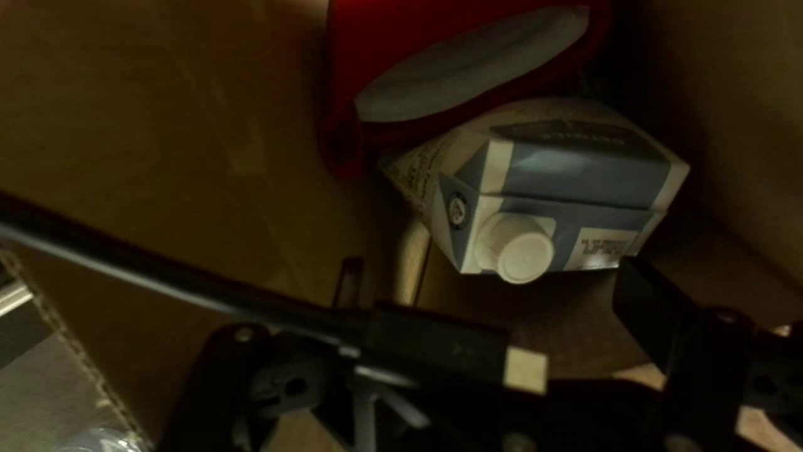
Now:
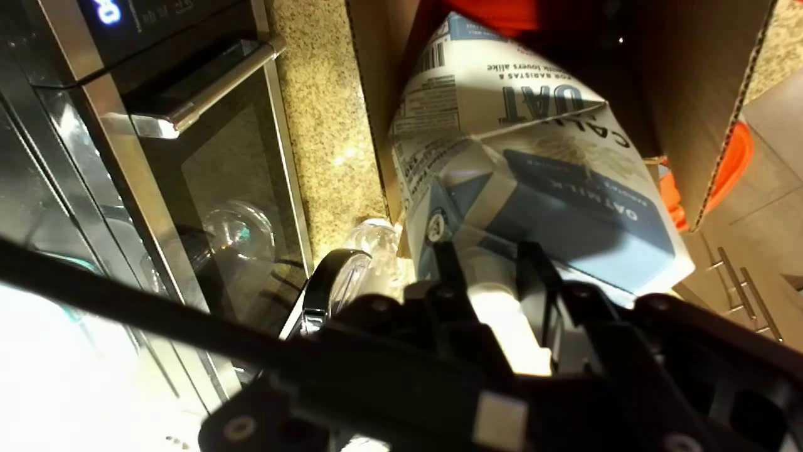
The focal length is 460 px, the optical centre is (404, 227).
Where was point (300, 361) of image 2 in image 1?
on the gripper
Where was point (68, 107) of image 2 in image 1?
out of view
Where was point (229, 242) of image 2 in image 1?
out of view
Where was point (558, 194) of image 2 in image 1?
moved
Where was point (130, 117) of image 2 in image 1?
out of view
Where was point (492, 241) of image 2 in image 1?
moved
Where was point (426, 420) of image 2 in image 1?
on the gripper
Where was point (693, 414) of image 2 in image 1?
on the gripper
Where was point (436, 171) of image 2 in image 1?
moved
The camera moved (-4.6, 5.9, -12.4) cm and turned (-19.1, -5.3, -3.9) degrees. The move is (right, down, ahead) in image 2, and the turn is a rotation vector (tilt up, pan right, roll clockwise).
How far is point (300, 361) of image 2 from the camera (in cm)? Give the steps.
Same point in image 1: it moves with the camera, so can't triangulate
Depth ≈ 8.3 cm
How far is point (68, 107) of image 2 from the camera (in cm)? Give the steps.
Same point in image 1: out of view, so can't triangulate
Depth ≈ 30.5 cm
